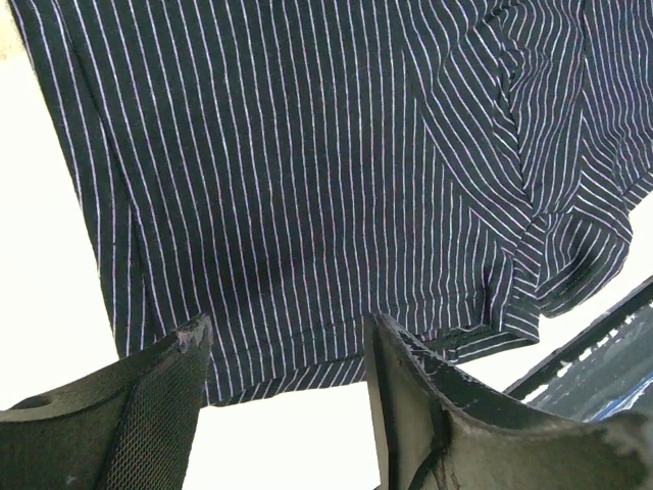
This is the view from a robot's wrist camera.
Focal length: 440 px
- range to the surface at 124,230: 15.1 cm
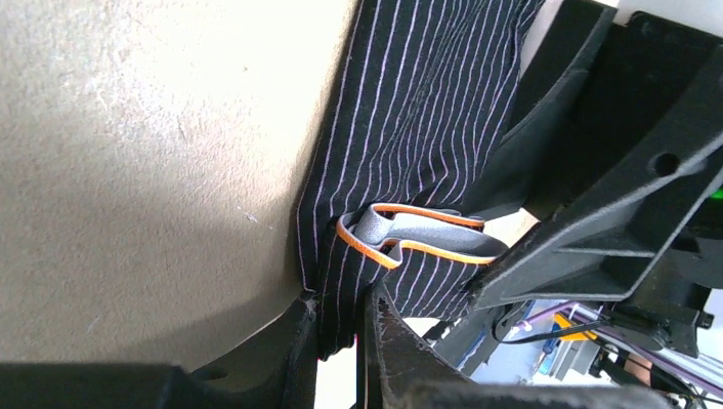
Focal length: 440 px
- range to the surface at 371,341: 9.3 cm
